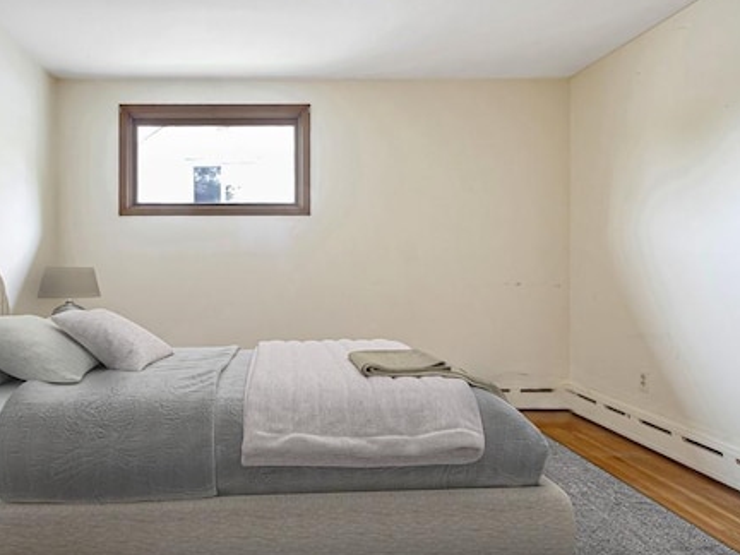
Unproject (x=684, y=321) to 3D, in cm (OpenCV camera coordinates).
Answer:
(175, 24, 342)

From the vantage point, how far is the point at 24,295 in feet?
11.8

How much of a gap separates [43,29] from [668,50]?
146 inches

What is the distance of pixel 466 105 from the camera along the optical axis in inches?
178

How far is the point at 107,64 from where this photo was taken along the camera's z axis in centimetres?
379

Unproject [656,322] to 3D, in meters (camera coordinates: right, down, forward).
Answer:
(1.72, 0.27, 3.66)

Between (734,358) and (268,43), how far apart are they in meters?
3.15

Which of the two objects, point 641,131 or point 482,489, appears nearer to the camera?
point 482,489

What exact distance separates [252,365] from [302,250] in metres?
2.09

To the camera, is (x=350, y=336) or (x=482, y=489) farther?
(x=350, y=336)

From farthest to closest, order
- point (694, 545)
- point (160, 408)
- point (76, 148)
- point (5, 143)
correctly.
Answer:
point (76, 148) > point (5, 143) > point (694, 545) > point (160, 408)

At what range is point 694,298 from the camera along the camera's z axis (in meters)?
3.35

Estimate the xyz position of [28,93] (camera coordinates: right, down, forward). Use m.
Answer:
(-2.31, -1.24, 3.59)

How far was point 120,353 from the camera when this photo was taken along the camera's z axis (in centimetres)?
226

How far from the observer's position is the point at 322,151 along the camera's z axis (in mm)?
4370

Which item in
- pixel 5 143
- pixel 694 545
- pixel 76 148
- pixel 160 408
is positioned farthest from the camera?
pixel 76 148

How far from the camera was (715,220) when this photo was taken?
317cm

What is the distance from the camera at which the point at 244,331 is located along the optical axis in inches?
170

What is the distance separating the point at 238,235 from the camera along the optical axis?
430cm

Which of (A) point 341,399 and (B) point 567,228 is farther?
(B) point 567,228

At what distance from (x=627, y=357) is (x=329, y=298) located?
2079mm

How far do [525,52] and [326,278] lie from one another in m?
2.12

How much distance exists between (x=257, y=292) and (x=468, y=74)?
231 cm
